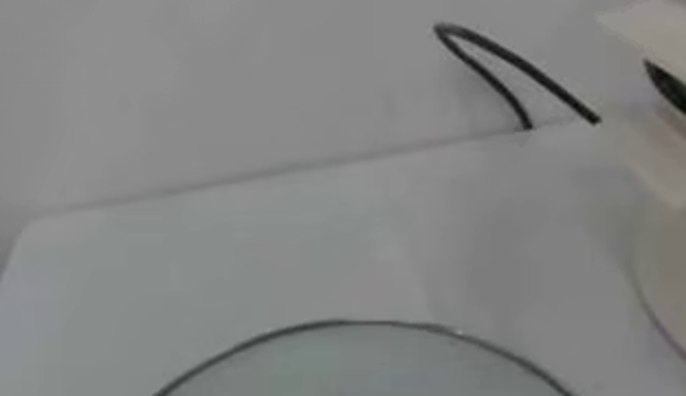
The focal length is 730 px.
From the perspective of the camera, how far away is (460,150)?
2.032 ft

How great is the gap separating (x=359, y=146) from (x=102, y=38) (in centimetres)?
22.3

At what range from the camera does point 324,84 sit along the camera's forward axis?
1.947 feet

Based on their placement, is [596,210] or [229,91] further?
[229,91]

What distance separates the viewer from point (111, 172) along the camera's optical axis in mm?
605

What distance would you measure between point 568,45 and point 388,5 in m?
0.153

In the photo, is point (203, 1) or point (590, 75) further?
point (590, 75)

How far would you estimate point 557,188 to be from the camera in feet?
1.829

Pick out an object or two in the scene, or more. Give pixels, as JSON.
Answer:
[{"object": "black cord", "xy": [544, 82]}]

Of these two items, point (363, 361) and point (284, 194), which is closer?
point (363, 361)

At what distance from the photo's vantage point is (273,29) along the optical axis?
567 millimetres

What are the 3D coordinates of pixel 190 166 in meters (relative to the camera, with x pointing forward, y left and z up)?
(0.612, 0.130, 0.026)

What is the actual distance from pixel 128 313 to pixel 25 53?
22.0 centimetres

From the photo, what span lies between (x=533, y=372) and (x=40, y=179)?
0.424 m

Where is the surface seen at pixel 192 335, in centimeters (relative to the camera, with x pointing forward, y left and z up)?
(46.3, 9.9, -9.0)

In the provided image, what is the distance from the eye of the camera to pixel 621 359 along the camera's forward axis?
16.17 inches

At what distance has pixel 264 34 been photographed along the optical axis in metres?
0.567

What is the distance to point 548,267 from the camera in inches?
19.00
